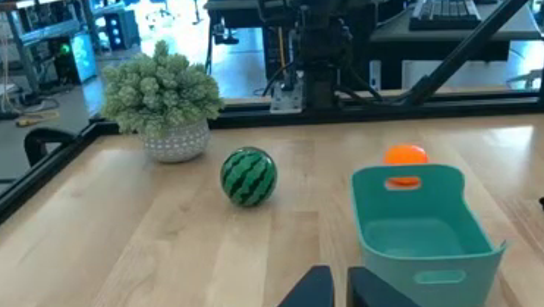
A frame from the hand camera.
<question>Which half of the photo could be discarded by mistake without losing the teal tupperware, right or left?
[1] left [2] right</question>
<answer>[1] left</answer>
<question>Consider two statements: the teal tupperware is to the right of the dark green striped ball, and the teal tupperware is to the left of the dark green striped ball. Which statement holds, the second claim or the first claim?
[1] the second claim [2] the first claim</question>
<answer>[2] the first claim</answer>
<question>Would at least one of these be false in the camera view: 'the dark green striped ball is right of the gripper', 'the gripper is left of the dark green striped ball'?
[1] yes [2] no</question>
<answer>[1] yes</answer>
<question>If the robot collected items in top-down order as shown in the photo, which of the dark green striped ball or the teal tupperware would be collected earlier?
[1] the dark green striped ball [2] the teal tupperware</question>
<answer>[1] the dark green striped ball</answer>
